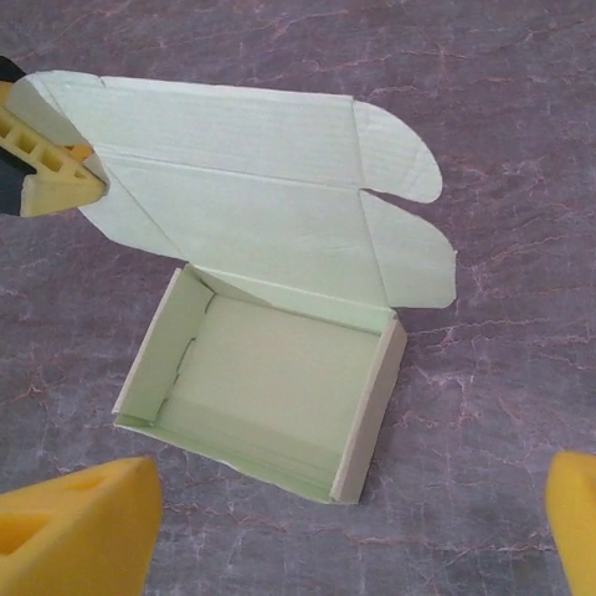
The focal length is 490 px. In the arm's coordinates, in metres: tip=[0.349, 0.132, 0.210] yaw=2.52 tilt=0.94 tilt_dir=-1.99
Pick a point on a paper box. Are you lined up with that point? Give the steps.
Paper box: at (265, 369)
Where the gripper would land if lowered vertically: (446, 511)
Offset right in the image ≈ -0.110 m
Offset up in the image ≈ 0.088 m
Image right, in the arm's axes = (cos(yaw), sin(yaw)) = (cos(2.52), sin(2.52)) = (-0.813, 0.582)
Image up, in the arm's axes = (-sin(yaw), cos(yaw)) = (-0.582, -0.813)
Move = offset right * image right + offset up * image up = -0.110 * (-0.813, 0.582) + 0.088 * (-0.582, -0.813) = (0.038, -0.136) m
Goal = tip + move = (0.349, 0.132) + (0.038, -0.136) = (0.387, -0.004) m
Distance to move = sqrt(0.038^2 + (-0.136)^2) = 0.141 m
Lined up (within 0.02 m)? 0.141 >= 0.02, so no
